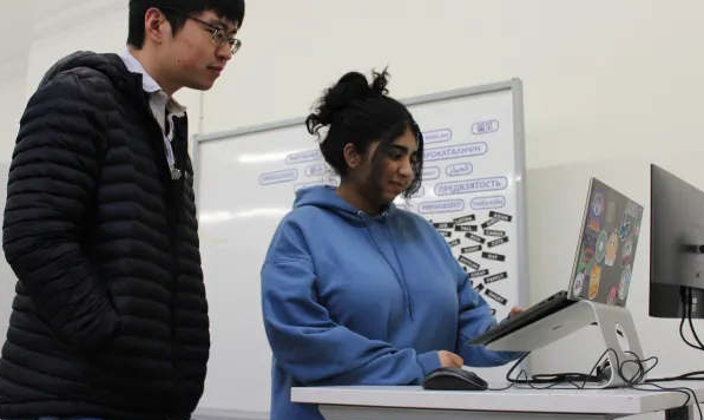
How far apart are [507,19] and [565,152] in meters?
0.51

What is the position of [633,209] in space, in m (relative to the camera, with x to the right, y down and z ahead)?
(0.52, 0.00, 1.43)

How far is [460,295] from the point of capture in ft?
5.40

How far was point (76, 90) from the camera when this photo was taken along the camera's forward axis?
112 cm

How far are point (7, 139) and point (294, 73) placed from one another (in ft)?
9.79

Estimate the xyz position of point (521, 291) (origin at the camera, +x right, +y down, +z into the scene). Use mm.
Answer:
(491, 237, 2245)

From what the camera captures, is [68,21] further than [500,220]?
Yes

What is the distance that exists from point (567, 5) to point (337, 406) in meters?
1.80

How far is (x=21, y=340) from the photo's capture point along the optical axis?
1087mm

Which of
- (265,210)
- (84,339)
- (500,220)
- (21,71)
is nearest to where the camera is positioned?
(84,339)

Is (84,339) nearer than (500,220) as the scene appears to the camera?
Yes

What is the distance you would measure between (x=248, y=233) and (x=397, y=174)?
140 cm

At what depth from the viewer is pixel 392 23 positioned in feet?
9.40

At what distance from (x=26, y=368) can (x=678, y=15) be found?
206 cm

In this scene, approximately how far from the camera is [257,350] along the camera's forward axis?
8.94 ft

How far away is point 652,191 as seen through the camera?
1550 mm

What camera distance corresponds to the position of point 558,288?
93.5 inches

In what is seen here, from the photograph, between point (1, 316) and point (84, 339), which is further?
point (1, 316)

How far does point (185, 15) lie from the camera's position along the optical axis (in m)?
1.26

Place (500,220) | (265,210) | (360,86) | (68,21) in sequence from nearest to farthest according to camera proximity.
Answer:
(360,86), (500,220), (265,210), (68,21)

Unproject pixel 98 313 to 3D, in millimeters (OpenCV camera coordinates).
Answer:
(-339, 138, 1049)

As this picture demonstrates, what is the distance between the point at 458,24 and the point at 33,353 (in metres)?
2.01

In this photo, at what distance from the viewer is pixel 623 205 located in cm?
136
